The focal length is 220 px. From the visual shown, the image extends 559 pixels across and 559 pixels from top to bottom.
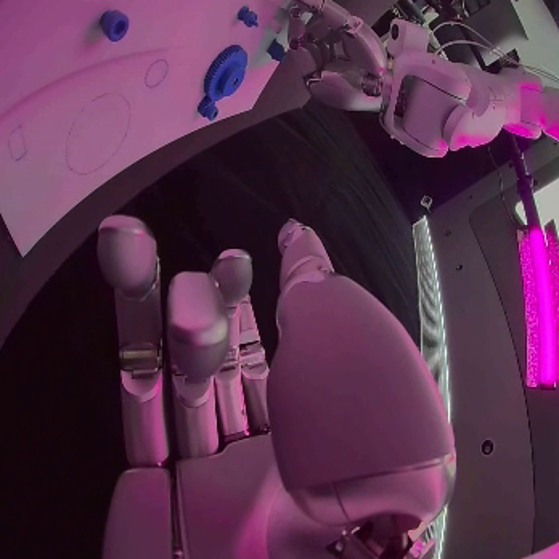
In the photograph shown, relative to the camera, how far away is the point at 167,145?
9.70 inches

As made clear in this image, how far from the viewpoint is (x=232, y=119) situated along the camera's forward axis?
1.162 ft

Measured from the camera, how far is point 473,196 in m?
1.65

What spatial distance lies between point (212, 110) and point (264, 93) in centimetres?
19.3

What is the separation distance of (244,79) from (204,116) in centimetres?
8.8

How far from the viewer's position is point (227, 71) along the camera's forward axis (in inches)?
7.99

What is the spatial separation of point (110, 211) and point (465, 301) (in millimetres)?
1907

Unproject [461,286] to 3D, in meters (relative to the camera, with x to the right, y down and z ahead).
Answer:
(1.431, 0.010, 1.338)

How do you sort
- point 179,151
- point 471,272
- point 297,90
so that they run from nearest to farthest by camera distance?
point 179,151 → point 297,90 → point 471,272

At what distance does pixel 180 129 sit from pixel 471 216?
2.39 m

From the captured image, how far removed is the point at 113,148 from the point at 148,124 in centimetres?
4.3

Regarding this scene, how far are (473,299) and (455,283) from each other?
0.23 meters

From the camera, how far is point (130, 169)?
21.0cm

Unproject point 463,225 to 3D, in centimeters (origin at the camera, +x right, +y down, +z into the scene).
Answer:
(174.4, -46.0, 160.3)

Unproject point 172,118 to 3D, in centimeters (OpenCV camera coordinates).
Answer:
(-12.0, -14.9, 20.6)

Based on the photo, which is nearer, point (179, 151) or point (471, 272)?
point (179, 151)

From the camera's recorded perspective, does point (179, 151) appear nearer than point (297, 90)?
Yes

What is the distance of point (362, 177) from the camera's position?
1764mm

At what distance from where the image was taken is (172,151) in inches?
10.54

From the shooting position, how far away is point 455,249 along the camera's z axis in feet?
5.15

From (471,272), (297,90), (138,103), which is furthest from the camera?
(471,272)

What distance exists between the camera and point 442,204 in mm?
2022
